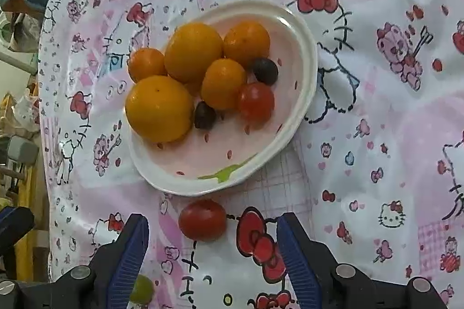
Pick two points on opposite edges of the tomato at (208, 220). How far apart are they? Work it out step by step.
Physical span ≈ 3.7 cm
Edges: (178, 220), (226, 220)
Span in pixels = 226 - 178 = 48 px
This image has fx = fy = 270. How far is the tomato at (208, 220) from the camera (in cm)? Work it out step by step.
Depth = focal length · physical span / span in pixels = 270 · 3.7 / 48 = 20.8 cm
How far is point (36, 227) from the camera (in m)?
1.28
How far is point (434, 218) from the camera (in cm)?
11.7
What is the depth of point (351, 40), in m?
0.18
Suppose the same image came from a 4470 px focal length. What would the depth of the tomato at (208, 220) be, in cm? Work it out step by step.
Depth = focal length · physical span / span in pixels = 4470 · 3.7 / 48 = 344.6 cm
